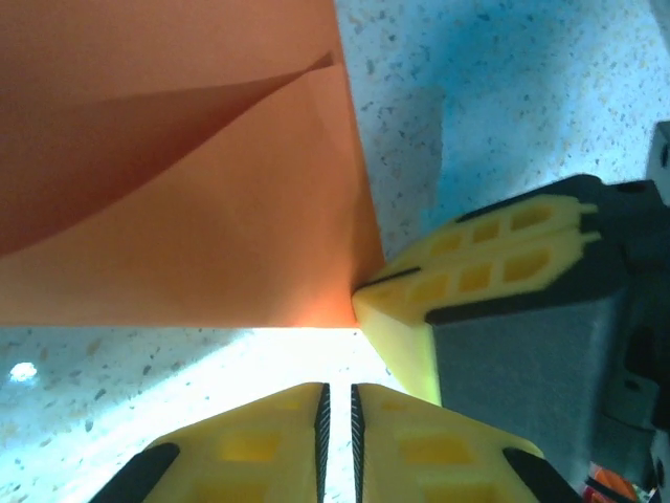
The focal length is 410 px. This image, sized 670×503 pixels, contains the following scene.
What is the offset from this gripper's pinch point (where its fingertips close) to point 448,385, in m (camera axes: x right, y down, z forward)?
(0.025, -0.003, 0.002)

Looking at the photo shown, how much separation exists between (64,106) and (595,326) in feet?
0.311

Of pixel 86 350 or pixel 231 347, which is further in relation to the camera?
pixel 231 347

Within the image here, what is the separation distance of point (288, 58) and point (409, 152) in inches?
1.85

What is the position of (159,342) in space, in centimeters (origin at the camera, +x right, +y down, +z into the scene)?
(-3.9, 2.0, 9.1)

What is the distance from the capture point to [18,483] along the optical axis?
8.4 centimetres

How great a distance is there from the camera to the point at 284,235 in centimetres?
9.6

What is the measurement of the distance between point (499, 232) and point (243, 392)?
0.082 metres

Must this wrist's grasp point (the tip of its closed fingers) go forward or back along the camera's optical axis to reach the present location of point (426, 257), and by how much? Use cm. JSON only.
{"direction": "forward", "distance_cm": 2.3}

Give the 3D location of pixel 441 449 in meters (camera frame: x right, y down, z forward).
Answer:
(0.018, 0.034, 0.070)

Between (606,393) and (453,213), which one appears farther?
(453,213)

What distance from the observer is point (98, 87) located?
0.210ft

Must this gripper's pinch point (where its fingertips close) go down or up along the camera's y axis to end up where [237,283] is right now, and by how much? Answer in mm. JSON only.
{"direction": "up", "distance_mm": 27}

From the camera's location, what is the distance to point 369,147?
0.105m

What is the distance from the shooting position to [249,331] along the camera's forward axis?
10.5 centimetres

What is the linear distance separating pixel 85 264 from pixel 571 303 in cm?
8.6

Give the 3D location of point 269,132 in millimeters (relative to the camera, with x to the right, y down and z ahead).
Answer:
(-13, -24, 83)

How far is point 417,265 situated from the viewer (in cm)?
11.4

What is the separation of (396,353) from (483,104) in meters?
0.081

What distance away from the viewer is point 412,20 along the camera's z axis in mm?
98

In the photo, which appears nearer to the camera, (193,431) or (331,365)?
(193,431)

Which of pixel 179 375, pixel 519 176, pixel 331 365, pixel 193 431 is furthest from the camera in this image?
pixel 519 176

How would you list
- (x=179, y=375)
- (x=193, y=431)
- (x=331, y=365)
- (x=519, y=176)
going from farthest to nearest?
1. (x=519, y=176)
2. (x=331, y=365)
3. (x=179, y=375)
4. (x=193, y=431)

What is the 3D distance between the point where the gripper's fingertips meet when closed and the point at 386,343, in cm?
2.3

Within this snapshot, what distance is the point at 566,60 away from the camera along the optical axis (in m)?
0.144

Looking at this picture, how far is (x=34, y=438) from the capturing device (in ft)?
0.270

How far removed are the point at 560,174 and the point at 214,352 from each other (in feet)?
0.521
